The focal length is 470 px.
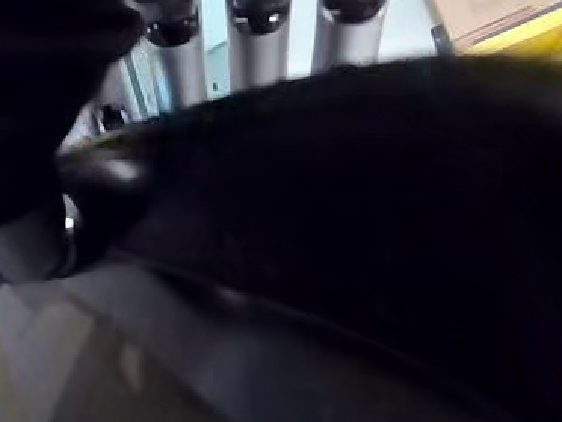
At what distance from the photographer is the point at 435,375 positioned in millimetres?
100

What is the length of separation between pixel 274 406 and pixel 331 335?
0.02 metres

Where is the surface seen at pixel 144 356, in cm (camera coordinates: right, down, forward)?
(-3.3, 3.6, 11.2)

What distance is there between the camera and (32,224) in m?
0.09

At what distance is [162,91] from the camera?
0.12 meters

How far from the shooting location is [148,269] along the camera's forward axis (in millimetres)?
126

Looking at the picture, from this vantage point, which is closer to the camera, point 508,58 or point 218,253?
point 508,58

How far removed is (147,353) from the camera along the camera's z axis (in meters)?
0.11

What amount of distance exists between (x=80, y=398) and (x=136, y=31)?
9.3 cm

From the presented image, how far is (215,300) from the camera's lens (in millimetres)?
117

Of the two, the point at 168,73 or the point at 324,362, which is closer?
the point at 324,362

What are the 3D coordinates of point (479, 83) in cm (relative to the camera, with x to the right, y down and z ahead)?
(2.4, -1.6, 6.6)

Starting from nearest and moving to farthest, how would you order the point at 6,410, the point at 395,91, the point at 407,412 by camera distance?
the point at 395,91 < the point at 407,412 < the point at 6,410

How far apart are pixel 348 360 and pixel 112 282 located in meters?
0.07

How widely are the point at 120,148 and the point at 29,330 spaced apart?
0.207 feet

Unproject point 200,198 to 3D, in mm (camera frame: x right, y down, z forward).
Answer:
(-19, -3, 108)

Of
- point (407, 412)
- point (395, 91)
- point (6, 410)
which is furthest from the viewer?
point (6, 410)

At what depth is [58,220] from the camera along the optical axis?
101mm

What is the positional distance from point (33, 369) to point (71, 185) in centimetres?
5.0

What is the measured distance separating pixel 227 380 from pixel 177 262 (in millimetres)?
30

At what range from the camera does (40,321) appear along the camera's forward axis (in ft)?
0.41

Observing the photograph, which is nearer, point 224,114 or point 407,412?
point 224,114

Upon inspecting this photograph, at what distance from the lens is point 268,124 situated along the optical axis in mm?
67
